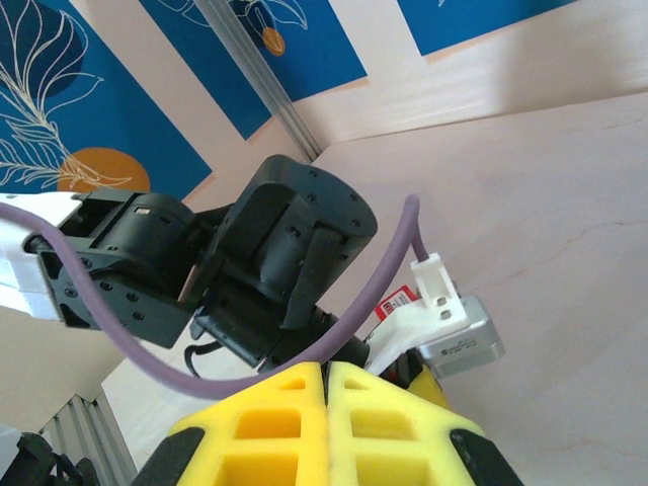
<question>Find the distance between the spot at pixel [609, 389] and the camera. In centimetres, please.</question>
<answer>Roughly 27.6 cm from the viewpoint.</answer>
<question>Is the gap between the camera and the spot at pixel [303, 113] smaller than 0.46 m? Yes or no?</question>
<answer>No</answer>
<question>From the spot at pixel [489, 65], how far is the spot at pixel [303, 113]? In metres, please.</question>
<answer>The distance is about 0.468 m.</answer>
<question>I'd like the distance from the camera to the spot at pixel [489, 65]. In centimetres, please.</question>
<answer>Looks like 58.9 cm.</answer>
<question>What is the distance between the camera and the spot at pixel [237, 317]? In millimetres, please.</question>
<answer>About 229 mm from the camera.</answer>
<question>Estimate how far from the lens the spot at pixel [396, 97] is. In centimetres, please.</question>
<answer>Roughly 74.0 cm from the viewpoint.</answer>
